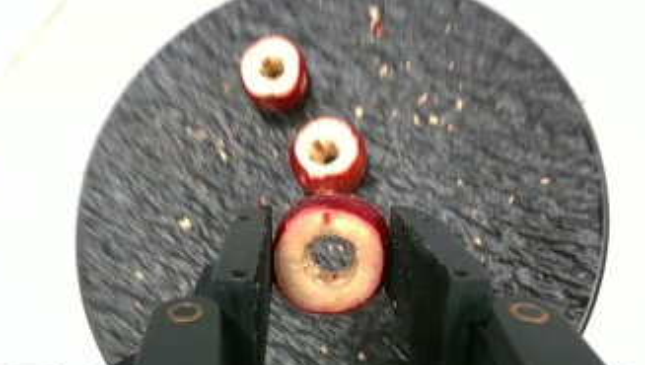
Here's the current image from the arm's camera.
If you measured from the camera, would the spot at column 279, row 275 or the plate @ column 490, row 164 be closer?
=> The spot at column 279, row 275, it seems.
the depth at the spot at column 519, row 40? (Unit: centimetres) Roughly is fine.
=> 17 centimetres or so.
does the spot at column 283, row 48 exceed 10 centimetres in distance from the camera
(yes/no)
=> yes
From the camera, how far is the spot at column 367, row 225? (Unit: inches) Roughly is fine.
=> The camera is 4 inches from the spot at column 367, row 225.
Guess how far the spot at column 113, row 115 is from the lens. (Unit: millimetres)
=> Roughly 200 millimetres from the viewpoint.
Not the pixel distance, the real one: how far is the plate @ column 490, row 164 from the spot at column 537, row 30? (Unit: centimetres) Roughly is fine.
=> Estimated: 7 centimetres.
